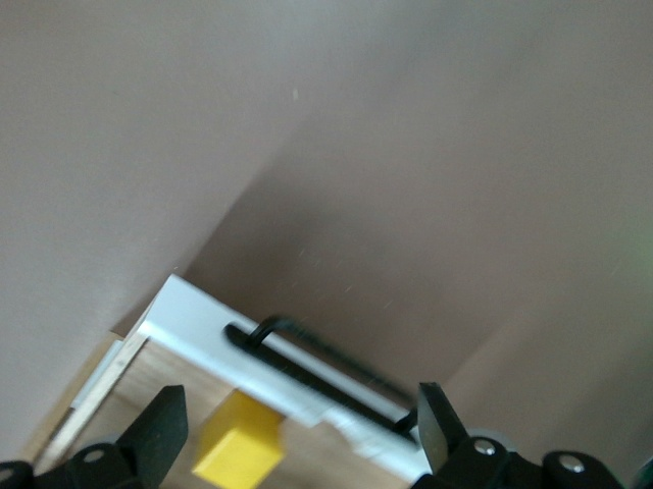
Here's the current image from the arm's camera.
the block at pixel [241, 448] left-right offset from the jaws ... Left by 5.3 centimetres
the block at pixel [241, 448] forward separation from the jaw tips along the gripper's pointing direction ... 11.8 centimetres
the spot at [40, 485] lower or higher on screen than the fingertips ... Lower
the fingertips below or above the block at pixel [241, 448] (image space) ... Above
